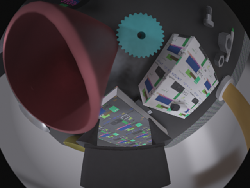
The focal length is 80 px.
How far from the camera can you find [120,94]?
13.2cm

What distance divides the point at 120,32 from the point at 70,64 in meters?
0.071

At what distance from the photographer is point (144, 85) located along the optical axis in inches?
4.63

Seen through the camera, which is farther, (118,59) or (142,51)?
(118,59)

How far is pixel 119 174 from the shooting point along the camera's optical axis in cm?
6.2

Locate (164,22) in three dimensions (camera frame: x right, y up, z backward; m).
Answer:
(0.052, 0.092, -0.074)

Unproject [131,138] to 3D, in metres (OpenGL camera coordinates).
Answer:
(0.020, -0.129, -0.222)

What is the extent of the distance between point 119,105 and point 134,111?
0.030 meters

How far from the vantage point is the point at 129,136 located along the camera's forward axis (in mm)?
211

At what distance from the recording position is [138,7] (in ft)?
0.207

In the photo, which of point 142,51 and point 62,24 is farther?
point 142,51

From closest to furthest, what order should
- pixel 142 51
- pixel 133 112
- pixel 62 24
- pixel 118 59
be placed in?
pixel 62 24, pixel 142 51, pixel 118 59, pixel 133 112

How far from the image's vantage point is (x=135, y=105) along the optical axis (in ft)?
0.508

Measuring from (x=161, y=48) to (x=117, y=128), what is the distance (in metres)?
0.173

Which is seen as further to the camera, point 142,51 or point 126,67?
point 126,67

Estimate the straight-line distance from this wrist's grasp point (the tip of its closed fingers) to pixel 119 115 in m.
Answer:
0.013

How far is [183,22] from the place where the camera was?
68 mm

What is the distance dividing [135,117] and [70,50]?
15.1 cm

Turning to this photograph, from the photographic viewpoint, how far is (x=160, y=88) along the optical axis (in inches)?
3.41

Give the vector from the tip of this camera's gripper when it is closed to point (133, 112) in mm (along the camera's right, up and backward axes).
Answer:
(16, 11, -4)

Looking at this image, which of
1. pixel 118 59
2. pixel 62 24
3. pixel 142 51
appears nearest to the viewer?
pixel 62 24

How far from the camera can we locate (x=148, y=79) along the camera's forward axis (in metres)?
0.112

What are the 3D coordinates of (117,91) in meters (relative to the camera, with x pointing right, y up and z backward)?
(-0.011, 0.003, -0.130)

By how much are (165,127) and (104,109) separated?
211 mm
